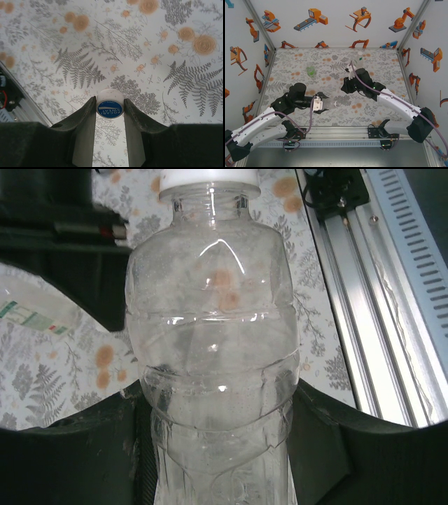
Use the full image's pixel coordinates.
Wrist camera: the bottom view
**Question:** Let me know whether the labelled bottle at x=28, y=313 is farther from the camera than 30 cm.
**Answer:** yep

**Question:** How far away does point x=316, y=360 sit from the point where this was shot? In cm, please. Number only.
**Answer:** 34.0

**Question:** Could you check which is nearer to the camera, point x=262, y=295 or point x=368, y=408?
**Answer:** point x=262, y=295

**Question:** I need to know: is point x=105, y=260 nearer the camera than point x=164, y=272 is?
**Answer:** nope

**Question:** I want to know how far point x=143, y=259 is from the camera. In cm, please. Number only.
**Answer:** 8.4

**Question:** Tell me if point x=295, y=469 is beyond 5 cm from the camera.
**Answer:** yep

